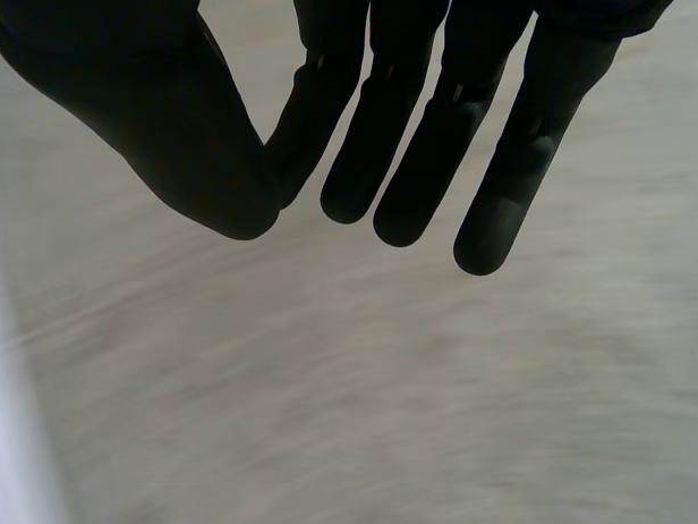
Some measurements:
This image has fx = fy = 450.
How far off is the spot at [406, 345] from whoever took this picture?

0.45 metres

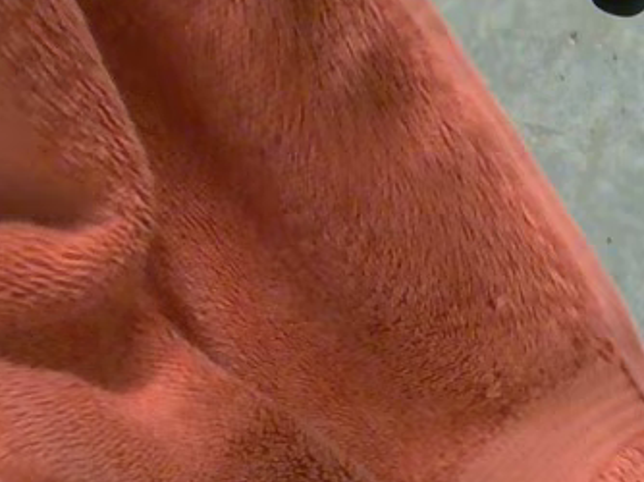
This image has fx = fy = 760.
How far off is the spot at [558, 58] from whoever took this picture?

0.55 metres

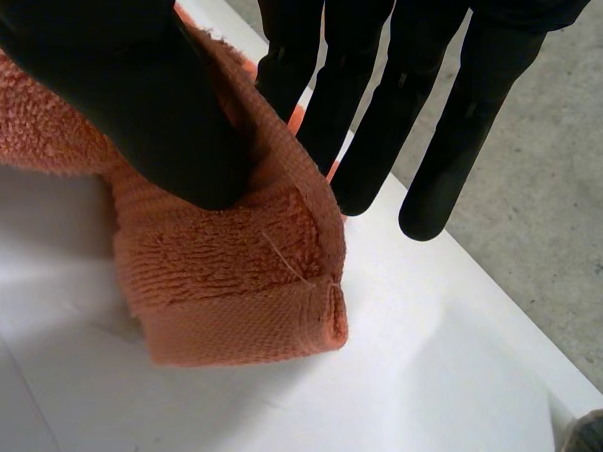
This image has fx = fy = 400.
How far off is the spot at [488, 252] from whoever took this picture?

0.55 metres

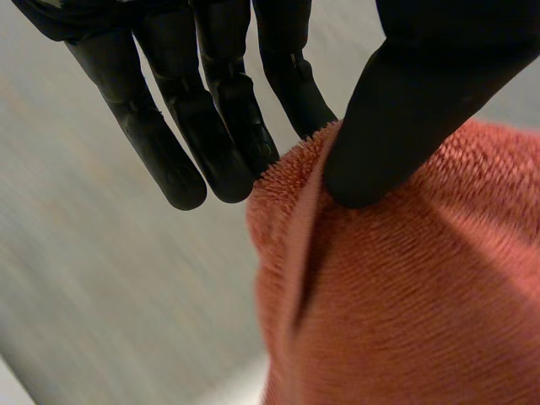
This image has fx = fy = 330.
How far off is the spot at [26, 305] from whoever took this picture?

0.52 metres

